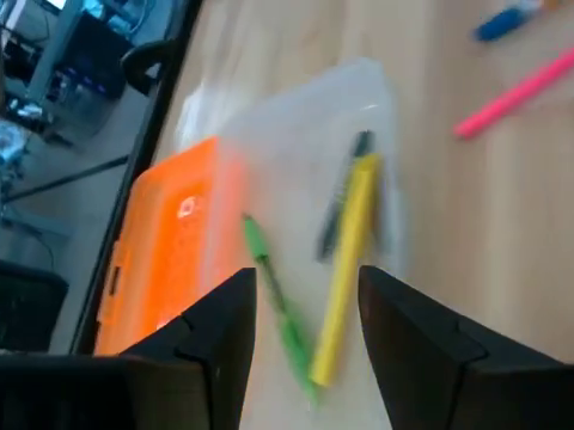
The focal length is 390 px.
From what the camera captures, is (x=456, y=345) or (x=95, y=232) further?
(x=95, y=232)

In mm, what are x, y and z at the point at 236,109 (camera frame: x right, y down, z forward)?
(-50, -103, 377)

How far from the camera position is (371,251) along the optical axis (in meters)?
0.225

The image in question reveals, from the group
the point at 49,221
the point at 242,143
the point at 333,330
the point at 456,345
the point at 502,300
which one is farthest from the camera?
the point at 49,221

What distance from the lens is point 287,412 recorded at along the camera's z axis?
22.3 centimetres

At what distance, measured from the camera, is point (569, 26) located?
203 millimetres

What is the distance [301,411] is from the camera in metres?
0.218

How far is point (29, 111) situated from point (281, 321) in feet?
12.225

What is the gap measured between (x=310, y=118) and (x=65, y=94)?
3483 mm

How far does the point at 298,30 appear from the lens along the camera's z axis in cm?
35.8

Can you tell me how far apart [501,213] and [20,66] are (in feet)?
11.797

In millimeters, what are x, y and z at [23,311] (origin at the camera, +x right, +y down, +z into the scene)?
(-1587, 579, 2251)

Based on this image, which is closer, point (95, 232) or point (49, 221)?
point (95, 232)

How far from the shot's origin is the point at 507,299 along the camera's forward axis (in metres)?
0.176

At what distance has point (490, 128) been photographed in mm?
209

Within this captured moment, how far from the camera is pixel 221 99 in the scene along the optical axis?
0.402 m

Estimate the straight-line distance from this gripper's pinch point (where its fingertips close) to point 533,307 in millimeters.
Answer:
118

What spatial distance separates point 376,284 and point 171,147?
385mm

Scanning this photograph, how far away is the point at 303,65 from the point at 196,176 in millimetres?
137

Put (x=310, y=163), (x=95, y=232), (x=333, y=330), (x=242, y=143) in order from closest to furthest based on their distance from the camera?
(x=333, y=330), (x=310, y=163), (x=242, y=143), (x=95, y=232)

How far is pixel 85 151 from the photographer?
10.413ft

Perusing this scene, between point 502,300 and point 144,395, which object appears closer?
point 144,395

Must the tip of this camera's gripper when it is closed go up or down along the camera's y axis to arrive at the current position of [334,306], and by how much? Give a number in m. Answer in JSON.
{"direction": "down", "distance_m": 0.031}

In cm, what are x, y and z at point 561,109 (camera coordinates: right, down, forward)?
(13.3, -5.1, 19.1)

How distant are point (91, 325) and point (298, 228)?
0.258 m

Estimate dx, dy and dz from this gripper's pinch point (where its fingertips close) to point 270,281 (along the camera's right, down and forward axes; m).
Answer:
(-0.017, 0.023, 0.144)

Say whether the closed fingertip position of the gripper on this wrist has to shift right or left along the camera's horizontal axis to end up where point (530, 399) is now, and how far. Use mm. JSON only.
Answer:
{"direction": "right", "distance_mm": 22}
